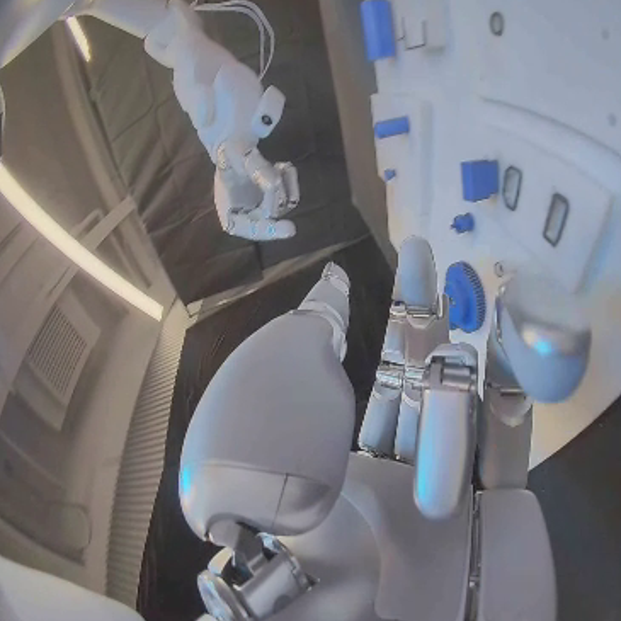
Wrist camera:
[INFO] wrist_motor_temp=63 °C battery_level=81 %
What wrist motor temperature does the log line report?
63 °C
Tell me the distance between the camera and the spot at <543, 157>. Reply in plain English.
I'd say 7.2 centimetres.
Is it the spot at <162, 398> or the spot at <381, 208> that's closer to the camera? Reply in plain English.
Going with the spot at <381, 208>.
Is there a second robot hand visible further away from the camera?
Yes, there is.
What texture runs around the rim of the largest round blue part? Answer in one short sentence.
Its rim is lined with small teeth.
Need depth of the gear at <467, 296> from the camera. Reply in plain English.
That's 18.4 centimetres.
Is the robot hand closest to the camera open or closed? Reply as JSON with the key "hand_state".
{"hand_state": "open"}
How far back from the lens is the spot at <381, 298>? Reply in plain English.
I'd estimate 92.9 centimetres.
